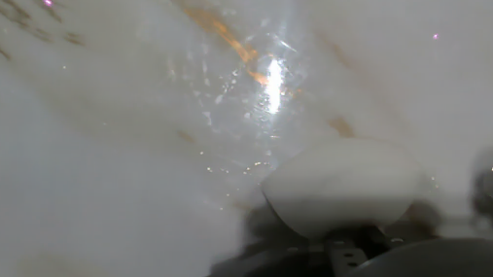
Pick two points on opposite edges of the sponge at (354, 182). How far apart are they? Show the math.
Real size ≈ 7.7 cm
Endpoints: (267, 201), (421, 169)
Apparent size = √((421 − 267)² + (201 − 169)²) = 157 px
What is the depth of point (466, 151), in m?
0.219
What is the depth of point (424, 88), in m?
0.220
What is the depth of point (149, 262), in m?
0.213
